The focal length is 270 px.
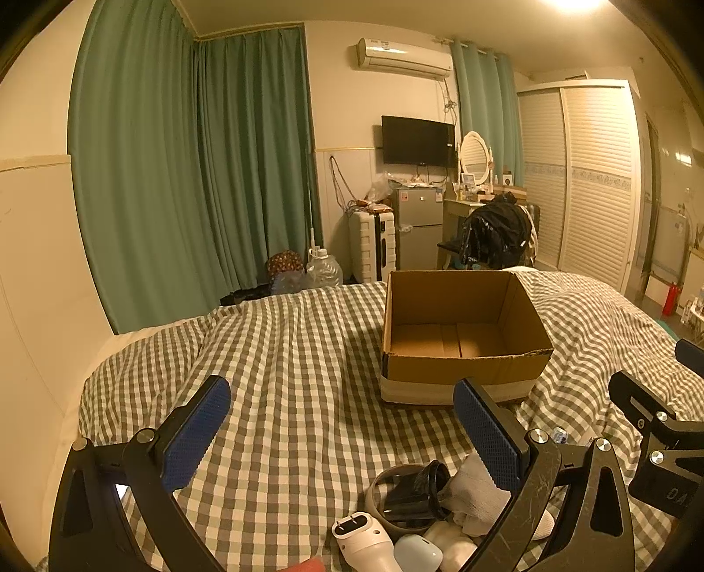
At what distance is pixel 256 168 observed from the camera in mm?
2028

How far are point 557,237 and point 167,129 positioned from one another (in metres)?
3.356

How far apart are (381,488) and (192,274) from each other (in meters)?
1.530

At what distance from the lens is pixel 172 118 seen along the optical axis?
3.704ft

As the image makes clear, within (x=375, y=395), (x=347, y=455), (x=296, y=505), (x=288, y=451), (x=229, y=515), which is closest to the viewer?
(x=229, y=515)

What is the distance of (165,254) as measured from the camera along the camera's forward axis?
3.622ft

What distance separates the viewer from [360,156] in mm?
2122

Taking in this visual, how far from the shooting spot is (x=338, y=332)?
1.466ft

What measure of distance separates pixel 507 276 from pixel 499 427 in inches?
15.97

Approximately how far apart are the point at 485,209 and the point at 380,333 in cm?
131.6

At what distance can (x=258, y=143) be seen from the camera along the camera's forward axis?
1.957 metres

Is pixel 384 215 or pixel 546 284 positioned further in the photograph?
pixel 384 215

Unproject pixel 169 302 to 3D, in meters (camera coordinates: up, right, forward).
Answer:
(-0.066, -0.873, 1.093)

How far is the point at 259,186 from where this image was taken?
2.107m

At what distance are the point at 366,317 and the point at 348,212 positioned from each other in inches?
71.45

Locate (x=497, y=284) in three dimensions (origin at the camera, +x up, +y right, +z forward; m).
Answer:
(0.005, 0.249, 0.417)

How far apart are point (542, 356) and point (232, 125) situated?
2411mm

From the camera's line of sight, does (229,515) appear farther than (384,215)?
No

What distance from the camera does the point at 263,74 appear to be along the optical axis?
65.91 inches

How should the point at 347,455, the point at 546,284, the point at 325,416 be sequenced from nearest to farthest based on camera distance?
the point at 347,455 → the point at 325,416 → the point at 546,284

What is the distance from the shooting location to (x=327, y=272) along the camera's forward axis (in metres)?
1.733

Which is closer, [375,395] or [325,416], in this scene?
[325,416]

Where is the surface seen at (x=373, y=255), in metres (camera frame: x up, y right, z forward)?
(0.227, 0.160, 2.002)
